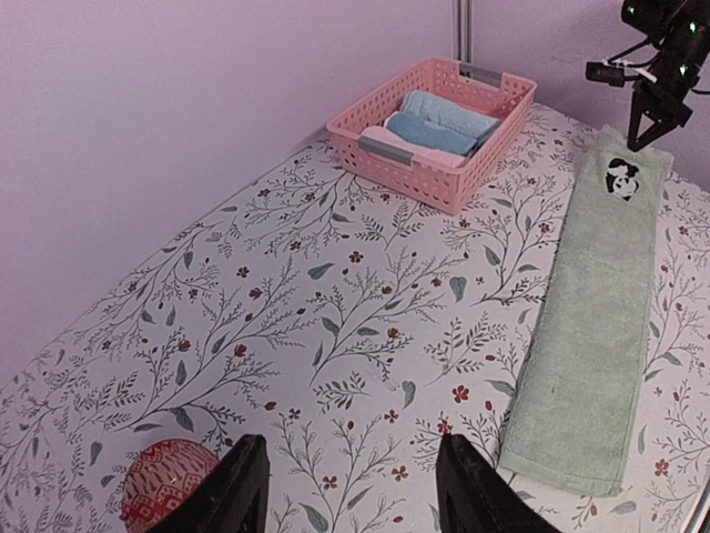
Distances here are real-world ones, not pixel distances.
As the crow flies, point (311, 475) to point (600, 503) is 27cm.
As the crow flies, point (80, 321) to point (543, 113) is 84cm.
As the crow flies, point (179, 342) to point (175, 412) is 9cm.
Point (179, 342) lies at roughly 41cm from the camera.
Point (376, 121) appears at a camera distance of 57cm.
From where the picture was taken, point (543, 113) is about 60cm away.
